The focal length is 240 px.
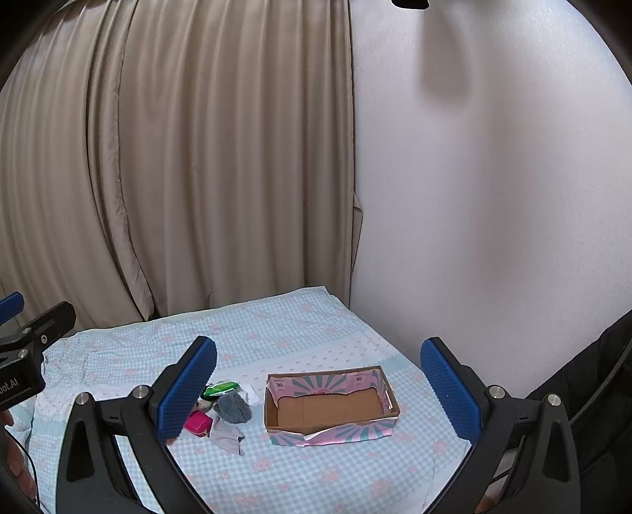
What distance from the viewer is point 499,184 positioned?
52.9 centimetres

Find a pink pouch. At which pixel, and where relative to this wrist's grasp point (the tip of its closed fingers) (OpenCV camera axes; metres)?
[198, 424], offset (-0.331, 0.400, 0.390)

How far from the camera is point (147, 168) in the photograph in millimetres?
794

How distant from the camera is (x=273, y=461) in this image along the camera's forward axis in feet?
1.56

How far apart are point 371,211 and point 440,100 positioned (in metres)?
0.62

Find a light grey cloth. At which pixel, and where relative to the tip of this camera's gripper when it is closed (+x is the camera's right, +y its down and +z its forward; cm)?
(227, 433), offset (-25.3, 43.1, 40.9)

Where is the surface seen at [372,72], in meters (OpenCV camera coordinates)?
(0.261, -0.911, 0.833)

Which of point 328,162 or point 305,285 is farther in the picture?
point 305,285

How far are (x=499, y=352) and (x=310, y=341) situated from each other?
2.335 ft

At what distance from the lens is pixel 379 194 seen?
3.436 ft

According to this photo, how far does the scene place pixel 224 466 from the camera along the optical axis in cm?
43.9

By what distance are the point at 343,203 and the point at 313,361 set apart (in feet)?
2.58

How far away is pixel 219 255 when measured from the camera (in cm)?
107.0

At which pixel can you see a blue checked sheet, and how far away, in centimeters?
(277, 336), 94.1 centimeters

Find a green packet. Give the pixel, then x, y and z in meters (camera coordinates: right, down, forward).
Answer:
(220, 388), at (-0.285, 0.357, 0.618)

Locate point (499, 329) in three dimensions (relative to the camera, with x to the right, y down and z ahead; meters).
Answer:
(0.592, 0.197, 0.607)

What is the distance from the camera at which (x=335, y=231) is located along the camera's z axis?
1301mm

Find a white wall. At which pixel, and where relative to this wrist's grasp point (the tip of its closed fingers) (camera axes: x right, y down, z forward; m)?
(494, 198), offset (0.528, -0.245, 0.430)

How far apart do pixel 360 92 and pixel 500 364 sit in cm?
131.0

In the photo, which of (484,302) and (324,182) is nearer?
(484,302)

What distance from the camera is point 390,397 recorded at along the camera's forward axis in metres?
0.56

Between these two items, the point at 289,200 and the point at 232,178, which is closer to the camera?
the point at 232,178
